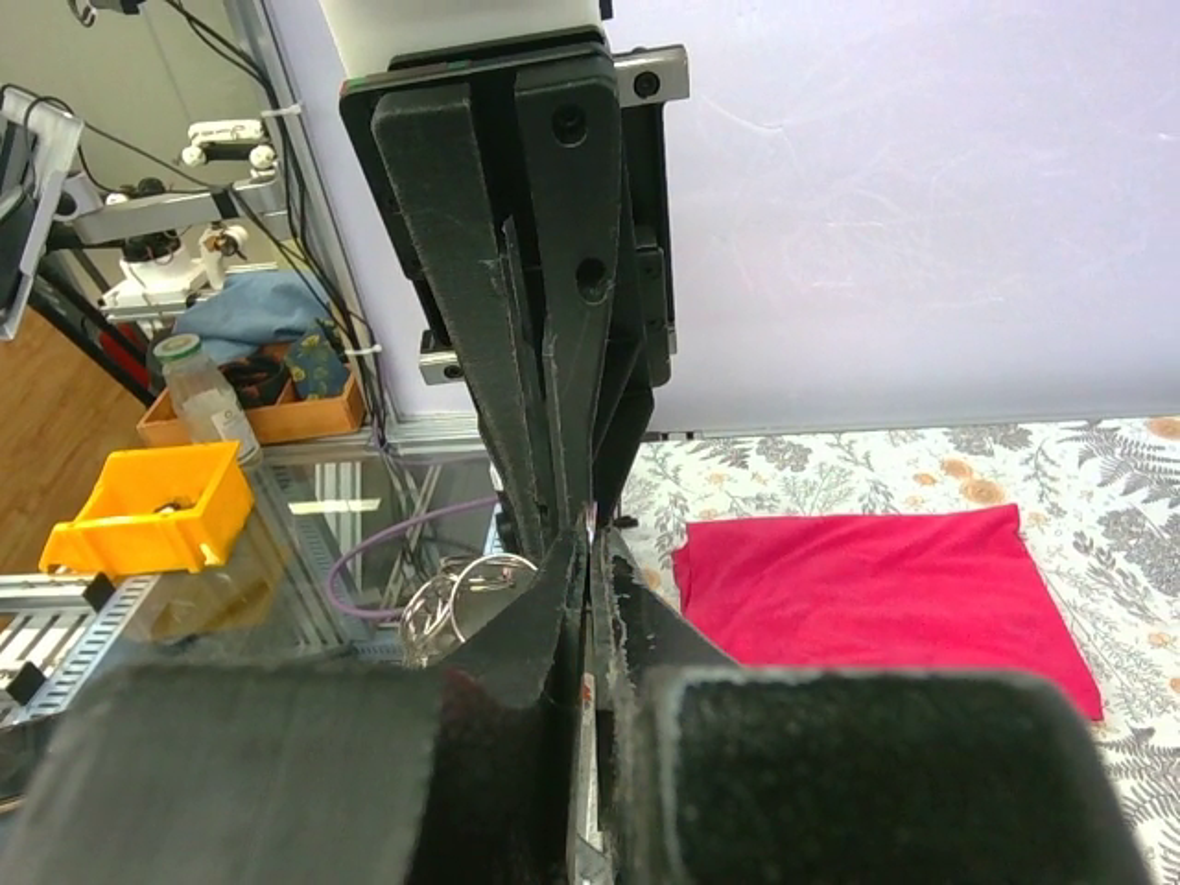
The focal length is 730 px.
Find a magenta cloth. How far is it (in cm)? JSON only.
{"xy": [788, 590], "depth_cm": 61.0}
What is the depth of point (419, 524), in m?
0.758
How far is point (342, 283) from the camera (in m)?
0.789
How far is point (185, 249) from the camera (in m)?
1.292
